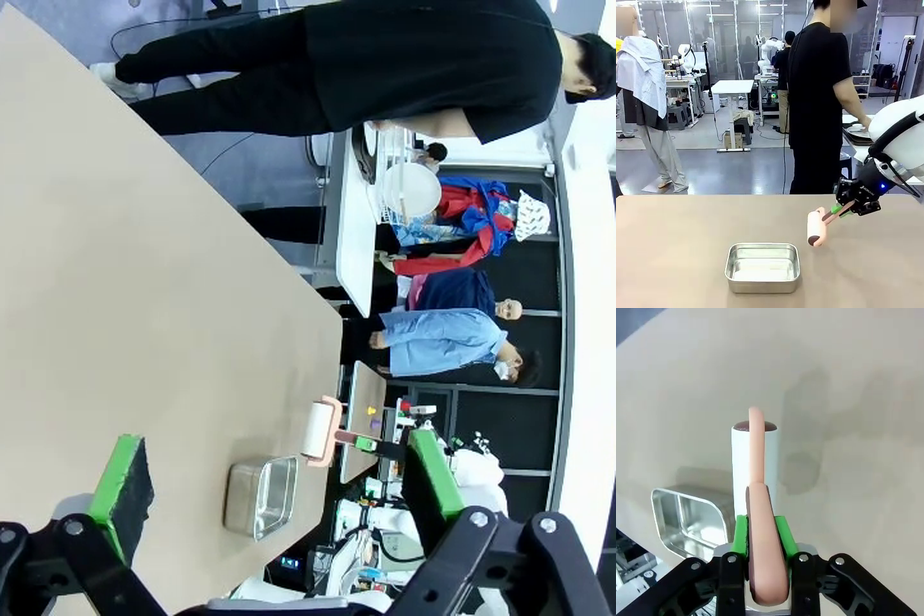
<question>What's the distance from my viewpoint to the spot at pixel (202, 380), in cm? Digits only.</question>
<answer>57.7</answer>
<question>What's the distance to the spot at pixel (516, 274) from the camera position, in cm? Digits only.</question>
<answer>427.4</answer>
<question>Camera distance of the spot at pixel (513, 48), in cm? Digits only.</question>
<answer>90.9</answer>
